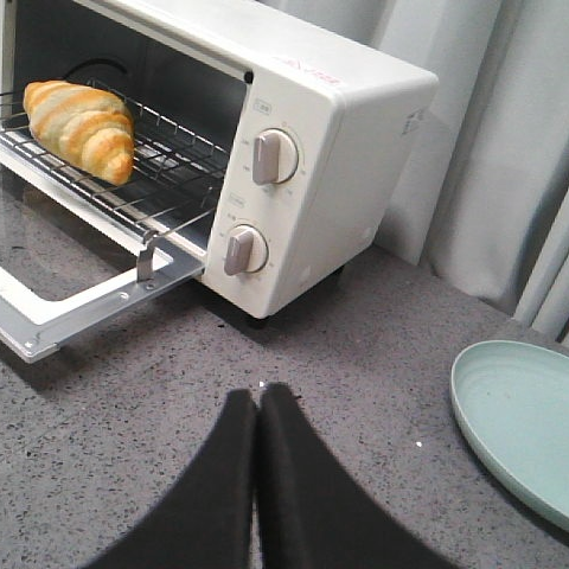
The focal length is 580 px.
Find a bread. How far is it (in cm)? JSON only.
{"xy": [82, 123], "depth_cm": 45.9}
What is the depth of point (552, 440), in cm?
45.9
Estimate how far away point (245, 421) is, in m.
0.096
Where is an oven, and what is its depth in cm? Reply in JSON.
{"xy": [276, 125], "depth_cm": 38.5}
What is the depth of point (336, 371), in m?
0.465
